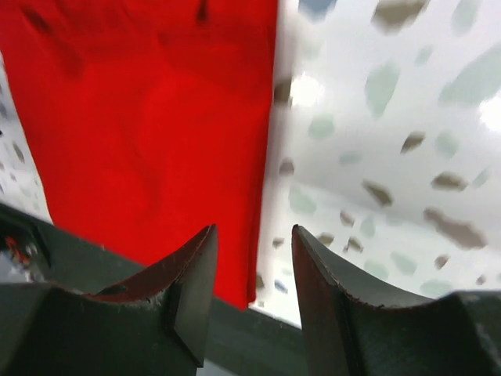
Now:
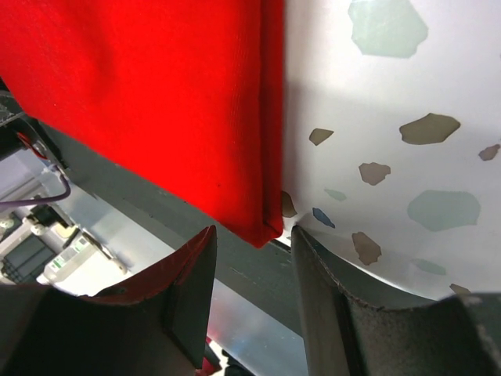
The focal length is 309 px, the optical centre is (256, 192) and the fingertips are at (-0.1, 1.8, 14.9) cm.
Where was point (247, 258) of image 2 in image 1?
[227, 327]
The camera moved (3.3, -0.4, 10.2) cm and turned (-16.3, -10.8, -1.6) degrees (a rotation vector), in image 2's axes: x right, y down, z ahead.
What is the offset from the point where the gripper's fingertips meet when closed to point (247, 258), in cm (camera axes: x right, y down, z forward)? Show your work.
In image 1: (227, 327)
Lens distortion: small
With the camera's turn undone = (227, 327) rotated by (16.3, 10.8, 1.6) degrees = (283, 231)
Disparity in x = 283 − 247 = 36 px
Pixels from centre = 283 − 256 = 27 px
Depth = (focal length × move right − pixels from centre × move ahead) / disparity = (309 × 3.3 − 27 × 10.2) / 36 = (1019.7 − 275.4) / 36 = 744.3 / 36 = 20.7 cm
Right of the camera = (x − centre x) × depth / focal length = (247 − 256) × 20.7 / 309 = -0.6 cm
Down from the camera = (y − centre y) × depth / focal length = (258 − 192) × 20.7 / 309 = 4.4 cm
Offset = (right, down, depth) − fingertips = (-0.6, 4.4, 20.7) − (-0.1, 1.8, 14.9) = (-0.5, 2.6, 5.8) cm
Would the fingertips close on that exact spot? no
